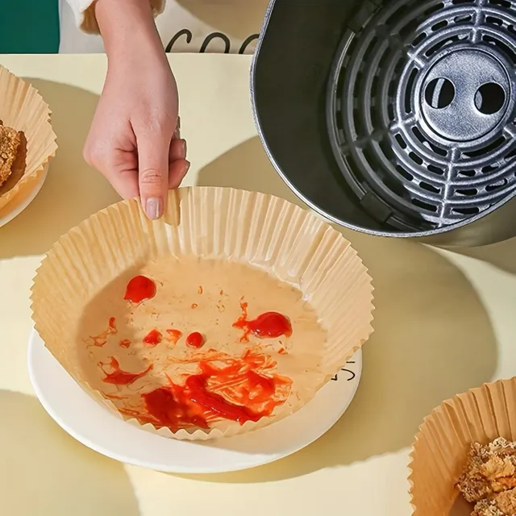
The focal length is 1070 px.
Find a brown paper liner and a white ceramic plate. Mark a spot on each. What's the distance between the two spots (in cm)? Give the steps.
Brown paper liner: pixel (208, 238), depth ≈ 71.4 cm
White ceramic plate: pixel (178, 451), depth ≈ 60.6 cm
Gap in the image plane ≈ 12.4 cm
Depth gap = 71.4 − 60.6 = 10.8 cm
Distance = √(gap in the image plane² + depth gap²) = √(12.4² + 10.8²) = 16.4 cm
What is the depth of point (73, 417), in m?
0.617
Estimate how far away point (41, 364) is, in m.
0.640
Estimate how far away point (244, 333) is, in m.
0.670
